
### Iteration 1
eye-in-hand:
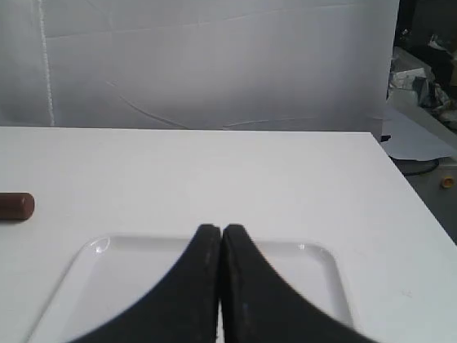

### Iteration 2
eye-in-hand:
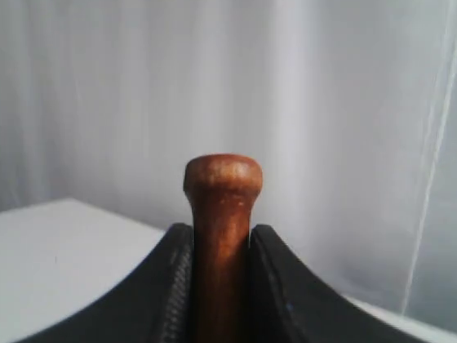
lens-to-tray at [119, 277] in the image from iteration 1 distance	39 centimeters
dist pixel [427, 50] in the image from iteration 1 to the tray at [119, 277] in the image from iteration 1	272 centimeters
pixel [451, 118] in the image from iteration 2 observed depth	54 centimeters
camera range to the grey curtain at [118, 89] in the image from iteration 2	90 centimeters
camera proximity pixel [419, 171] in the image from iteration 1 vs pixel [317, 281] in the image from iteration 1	pixel [317, 281] in the image from iteration 1
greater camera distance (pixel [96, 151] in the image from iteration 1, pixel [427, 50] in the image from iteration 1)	pixel [427, 50] in the image from iteration 1
